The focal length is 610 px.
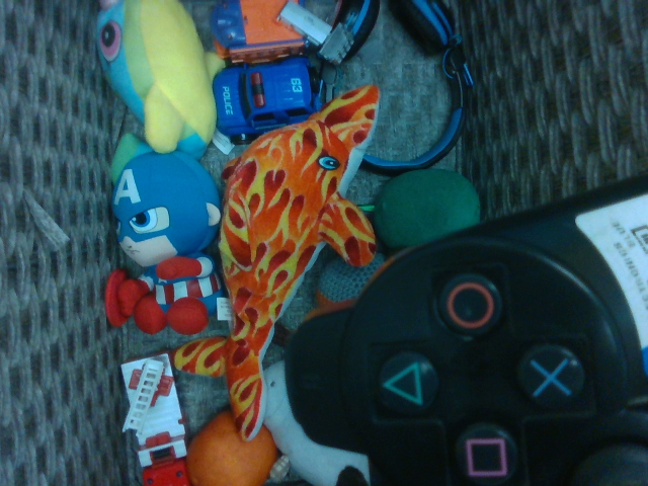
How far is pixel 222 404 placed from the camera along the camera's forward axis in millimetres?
435
